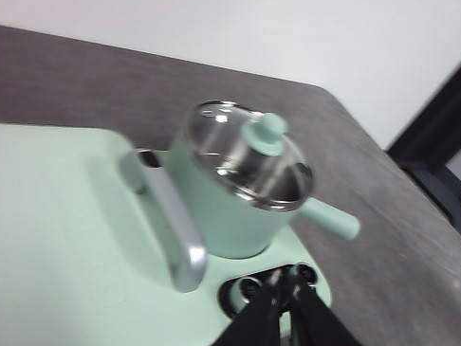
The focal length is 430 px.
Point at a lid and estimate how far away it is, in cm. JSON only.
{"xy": [241, 143], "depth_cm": 44.5}
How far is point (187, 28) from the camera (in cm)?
79.8
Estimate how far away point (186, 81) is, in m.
0.79
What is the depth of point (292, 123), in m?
0.91
